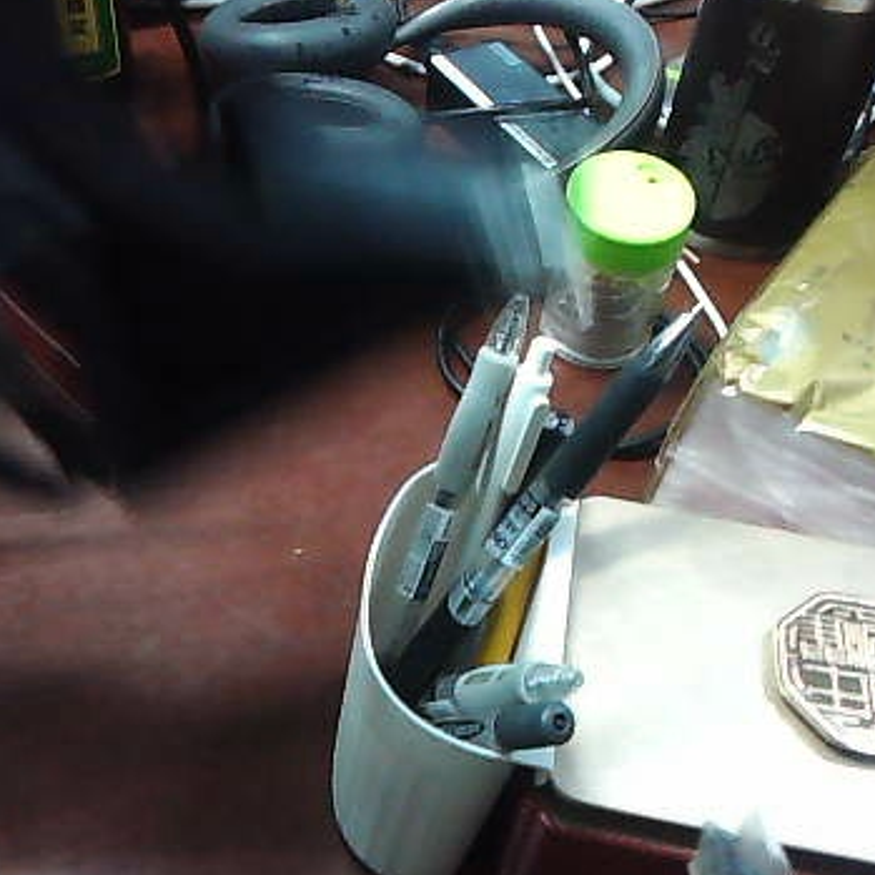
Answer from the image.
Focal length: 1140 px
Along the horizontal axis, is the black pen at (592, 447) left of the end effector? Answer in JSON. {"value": false}
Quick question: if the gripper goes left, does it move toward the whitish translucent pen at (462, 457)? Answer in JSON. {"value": false}
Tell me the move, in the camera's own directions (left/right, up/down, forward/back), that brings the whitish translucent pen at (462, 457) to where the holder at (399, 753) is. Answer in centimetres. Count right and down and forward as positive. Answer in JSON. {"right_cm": -1.6, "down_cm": 7.1, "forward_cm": -1.9}
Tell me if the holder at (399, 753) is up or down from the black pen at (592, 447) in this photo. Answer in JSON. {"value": "down"}
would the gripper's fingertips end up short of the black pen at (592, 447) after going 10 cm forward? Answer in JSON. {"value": true}
